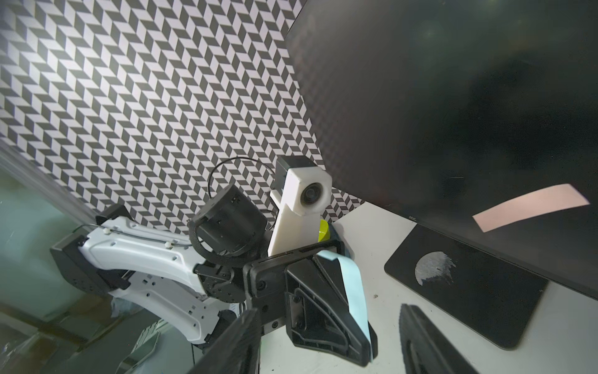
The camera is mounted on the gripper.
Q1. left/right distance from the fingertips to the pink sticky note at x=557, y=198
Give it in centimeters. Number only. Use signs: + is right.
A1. 18.8

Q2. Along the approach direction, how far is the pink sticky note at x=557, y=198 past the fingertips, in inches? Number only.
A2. 3.3

